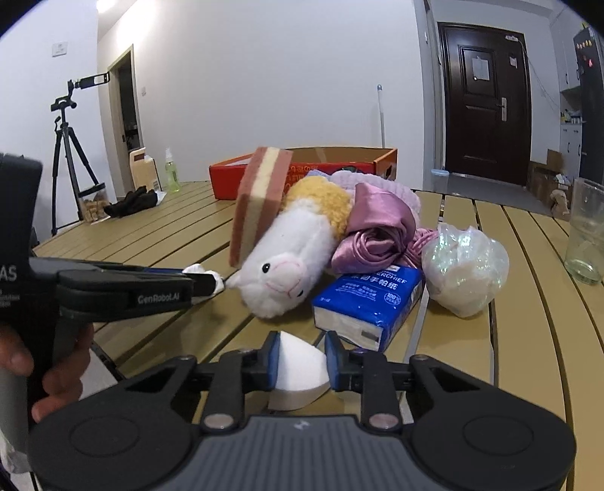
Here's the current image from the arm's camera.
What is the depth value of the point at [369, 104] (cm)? 138.4 cm
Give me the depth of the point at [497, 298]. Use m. 0.200 m
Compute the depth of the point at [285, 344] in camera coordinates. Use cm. 13.5 cm
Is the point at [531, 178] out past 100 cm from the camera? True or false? true
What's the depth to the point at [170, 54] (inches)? 72.2 in
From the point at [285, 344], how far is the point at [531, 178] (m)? 3.874 m
